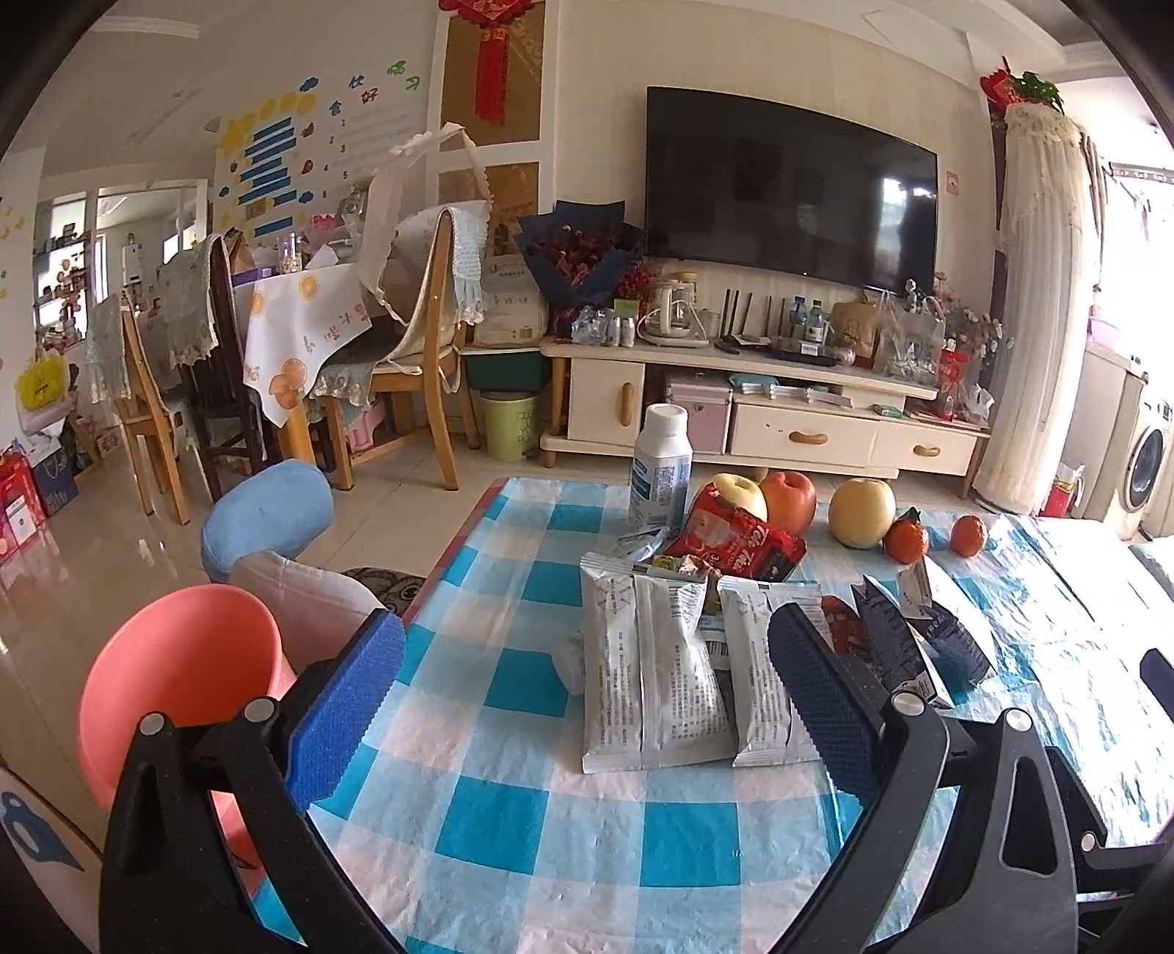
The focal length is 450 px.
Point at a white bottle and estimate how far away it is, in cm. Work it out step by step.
Pixel: (661, 470)
Edge pixels: (631, 464), (690, 471)
Size in the image = sqrt((690 - 631)^2 + (471 - 464)^2) = 59 px
Actual size: about 5.8 cm
Distance = focal length * actual size / size in the image = 450 * 5.8 / 59 = 44.2 cm
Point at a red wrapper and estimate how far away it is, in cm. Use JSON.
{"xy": [734, 544], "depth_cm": 38.5}
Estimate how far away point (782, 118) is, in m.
1.139
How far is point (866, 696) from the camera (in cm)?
6.7
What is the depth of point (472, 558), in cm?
41.6
